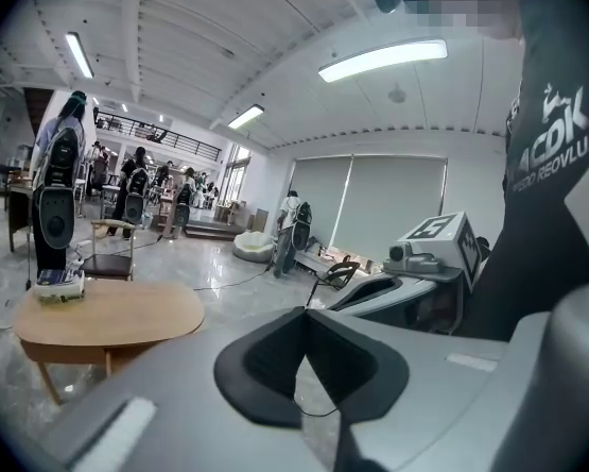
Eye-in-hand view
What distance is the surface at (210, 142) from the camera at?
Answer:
7.39 m
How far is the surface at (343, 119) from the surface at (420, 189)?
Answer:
1.82 m
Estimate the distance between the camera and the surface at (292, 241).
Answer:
2.57 m
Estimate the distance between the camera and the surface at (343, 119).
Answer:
2.39 m
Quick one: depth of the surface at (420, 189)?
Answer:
2.17 m
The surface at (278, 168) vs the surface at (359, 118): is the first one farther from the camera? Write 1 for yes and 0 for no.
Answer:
1
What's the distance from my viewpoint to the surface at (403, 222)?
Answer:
2.36 m
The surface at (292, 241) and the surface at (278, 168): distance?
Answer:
2.78 m
